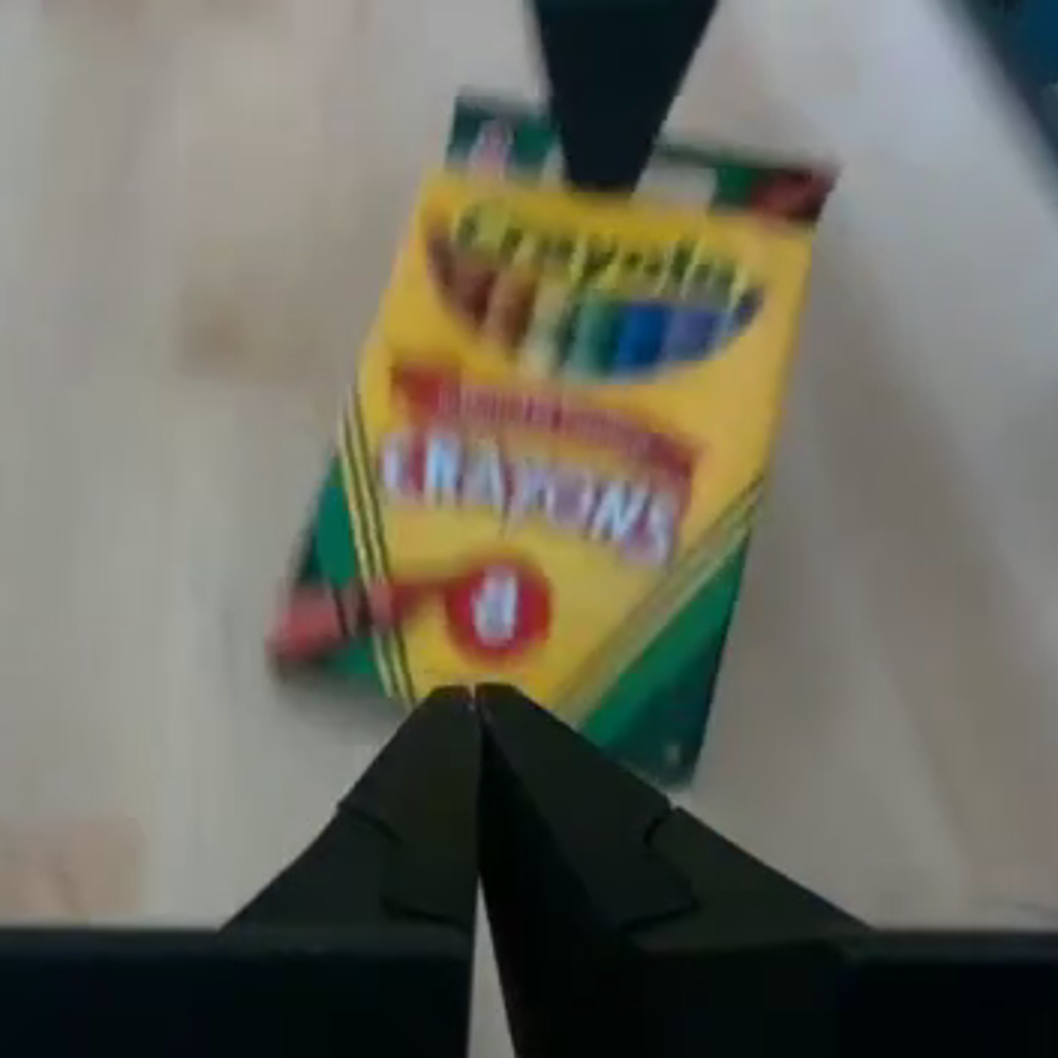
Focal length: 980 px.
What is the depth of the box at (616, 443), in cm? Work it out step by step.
Actual size: about 6.7 cm
Endpoints: (359, 366), (759, 486)
Apparent size = sqrt((759 - 359)^2 + (486 - 366)^2) = 418 px
Depth = focal length * actual size / apparent size = 980 * 6.7 / 418 = 15.7 cm
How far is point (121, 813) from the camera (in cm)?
14.5
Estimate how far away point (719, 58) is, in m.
0.260
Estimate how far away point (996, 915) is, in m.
0.151
